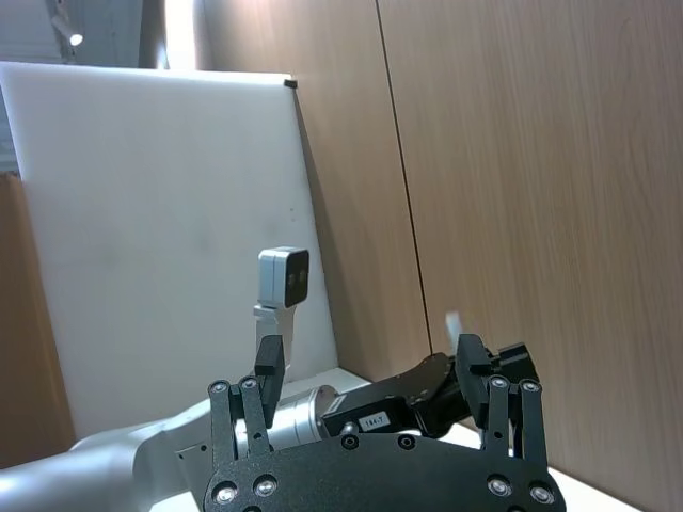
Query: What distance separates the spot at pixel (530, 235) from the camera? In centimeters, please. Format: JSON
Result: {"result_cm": 47.7}
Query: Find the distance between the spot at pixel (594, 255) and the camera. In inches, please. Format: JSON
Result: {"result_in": 16.3}
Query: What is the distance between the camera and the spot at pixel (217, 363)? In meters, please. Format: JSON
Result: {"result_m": 0.858}
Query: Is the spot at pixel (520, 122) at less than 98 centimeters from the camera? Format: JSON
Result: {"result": true}
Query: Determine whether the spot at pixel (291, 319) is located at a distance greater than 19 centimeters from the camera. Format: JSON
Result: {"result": true}
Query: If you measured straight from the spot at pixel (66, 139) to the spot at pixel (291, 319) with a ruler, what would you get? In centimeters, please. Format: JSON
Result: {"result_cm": 67.1}
